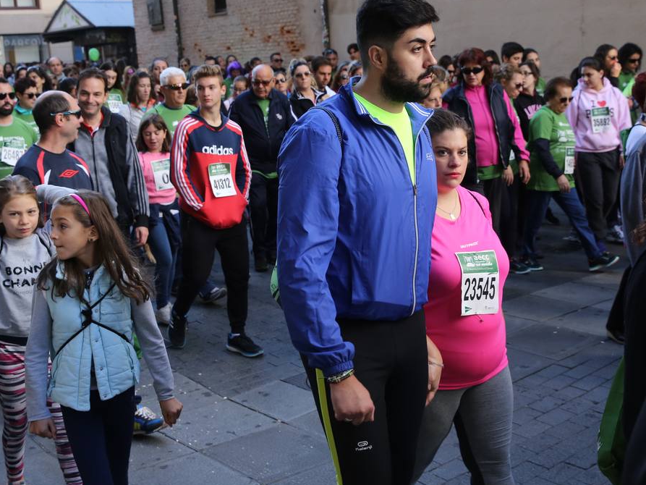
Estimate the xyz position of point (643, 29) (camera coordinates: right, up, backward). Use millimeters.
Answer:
(4701, 3124, -12564)

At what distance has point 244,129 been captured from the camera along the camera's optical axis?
8.69 metres

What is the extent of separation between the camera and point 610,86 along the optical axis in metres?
8.33

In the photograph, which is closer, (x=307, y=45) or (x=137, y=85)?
(x=137, y=85)

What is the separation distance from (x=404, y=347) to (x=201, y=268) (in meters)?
3.71

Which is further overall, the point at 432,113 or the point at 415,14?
the point at 432,113

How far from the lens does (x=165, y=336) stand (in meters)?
6.94

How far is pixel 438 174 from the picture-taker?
10.7ft

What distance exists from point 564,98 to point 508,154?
3.02 feet

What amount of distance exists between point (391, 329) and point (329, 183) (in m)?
0.50

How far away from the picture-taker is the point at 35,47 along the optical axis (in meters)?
39.8

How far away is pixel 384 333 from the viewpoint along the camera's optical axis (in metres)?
2.70

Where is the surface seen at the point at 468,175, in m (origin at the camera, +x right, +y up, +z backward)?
(1.22, 0.56, -7.24)

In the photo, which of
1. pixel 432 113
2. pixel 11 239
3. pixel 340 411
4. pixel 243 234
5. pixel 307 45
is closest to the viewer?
pixel 340 411

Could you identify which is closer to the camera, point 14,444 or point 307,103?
point 14,444

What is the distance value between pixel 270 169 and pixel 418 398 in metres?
6.17

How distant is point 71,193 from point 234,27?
1921 centimetres

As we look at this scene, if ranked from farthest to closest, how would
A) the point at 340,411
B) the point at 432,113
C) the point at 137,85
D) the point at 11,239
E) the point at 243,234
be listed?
the point at 137,85
the point at 243,234
the point at 11,239
the point at 432,113
the point at 340,411

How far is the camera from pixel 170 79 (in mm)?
8019

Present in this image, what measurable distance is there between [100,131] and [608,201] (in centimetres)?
485

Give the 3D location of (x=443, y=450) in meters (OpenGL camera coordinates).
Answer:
(0.62, -1.07, -4.48)

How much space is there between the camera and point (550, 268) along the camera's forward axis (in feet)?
27.0

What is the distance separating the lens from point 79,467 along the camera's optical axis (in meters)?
3.28
